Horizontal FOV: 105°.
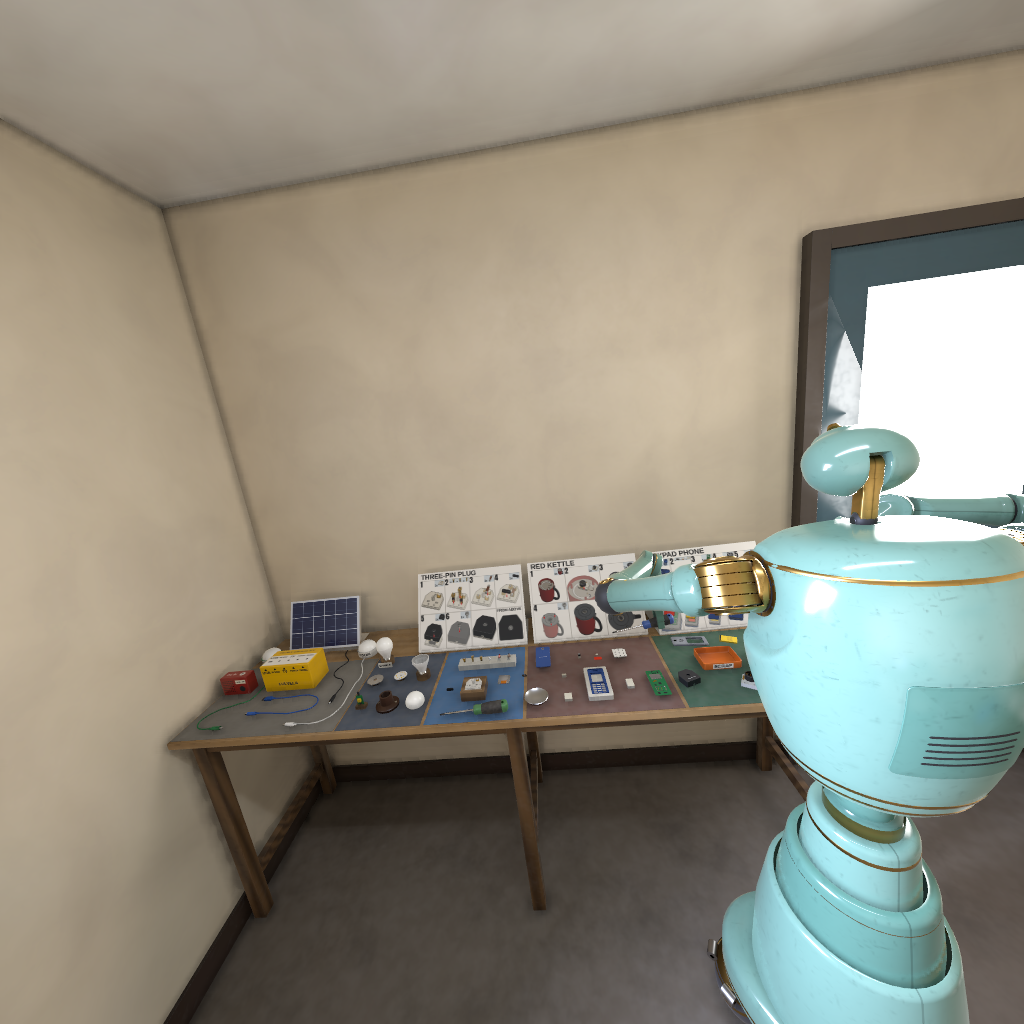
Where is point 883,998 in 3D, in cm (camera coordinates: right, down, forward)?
(67.7, 88.6, 70.7)

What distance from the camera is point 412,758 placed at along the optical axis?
6.157ft

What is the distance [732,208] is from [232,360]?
1.859m

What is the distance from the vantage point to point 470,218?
1332 mm

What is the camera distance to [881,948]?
715mm

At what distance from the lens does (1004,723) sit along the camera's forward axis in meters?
0.540

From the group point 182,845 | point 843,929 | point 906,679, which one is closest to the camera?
point 906,679

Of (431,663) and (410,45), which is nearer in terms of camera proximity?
(410,45)

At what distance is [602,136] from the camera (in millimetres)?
1258

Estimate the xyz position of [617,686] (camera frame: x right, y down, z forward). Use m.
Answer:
(0.320, 0.529, 1.176)

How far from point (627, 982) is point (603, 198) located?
2.422 m

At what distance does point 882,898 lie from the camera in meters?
0.725

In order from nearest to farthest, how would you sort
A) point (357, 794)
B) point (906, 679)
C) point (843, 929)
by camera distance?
1. point (906, 679)
2. point (843, 929)
3. point (357, 794)

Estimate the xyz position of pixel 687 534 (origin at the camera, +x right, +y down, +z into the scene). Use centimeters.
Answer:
(70.0, 9.0, 154.8)

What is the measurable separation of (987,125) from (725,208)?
2.590 ft

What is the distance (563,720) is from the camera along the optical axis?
1084mm

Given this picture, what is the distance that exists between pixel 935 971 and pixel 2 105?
2.709 m

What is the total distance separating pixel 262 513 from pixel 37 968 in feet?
4.146

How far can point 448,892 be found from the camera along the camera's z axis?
140.4 centimetres

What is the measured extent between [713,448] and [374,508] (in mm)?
1350

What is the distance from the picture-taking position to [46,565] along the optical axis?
37.62 inches

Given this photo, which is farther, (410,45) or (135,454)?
(135,454)

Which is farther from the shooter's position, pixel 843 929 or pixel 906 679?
pixel 843 929
